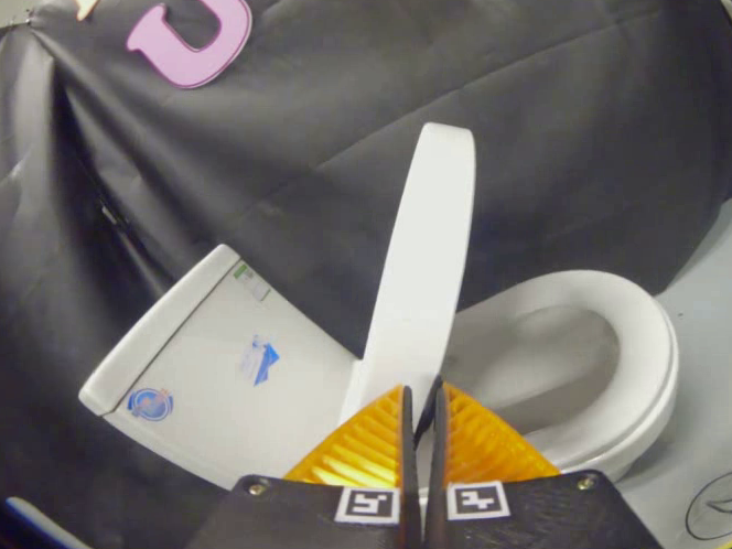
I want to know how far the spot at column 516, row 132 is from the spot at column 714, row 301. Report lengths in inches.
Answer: 24.3 in
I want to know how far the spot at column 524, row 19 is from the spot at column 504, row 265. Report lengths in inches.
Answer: 21.1 in
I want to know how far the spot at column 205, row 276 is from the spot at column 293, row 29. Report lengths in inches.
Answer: 19.3 in
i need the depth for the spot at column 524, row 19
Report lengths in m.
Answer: 0.393 m
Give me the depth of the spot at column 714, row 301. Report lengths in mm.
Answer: 511 mm
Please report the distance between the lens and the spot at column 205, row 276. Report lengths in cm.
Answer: 41.8 cm
